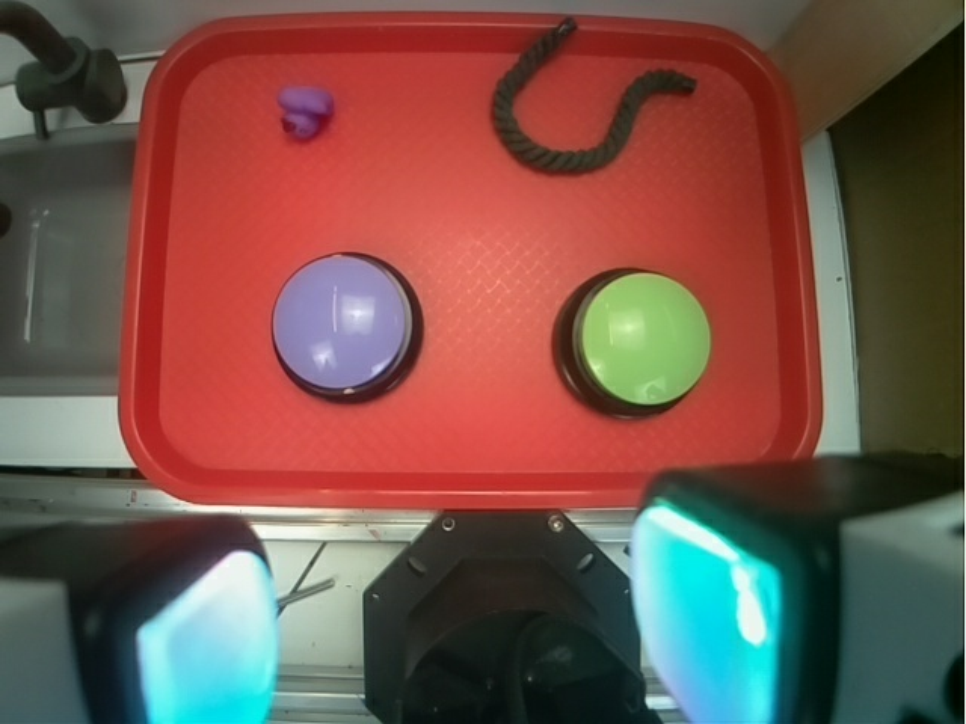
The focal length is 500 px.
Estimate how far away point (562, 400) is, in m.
0.294
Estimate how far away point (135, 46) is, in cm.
31.1
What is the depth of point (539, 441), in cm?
29.2
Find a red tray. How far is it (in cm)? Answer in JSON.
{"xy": [467, 454], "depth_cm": 29.0}
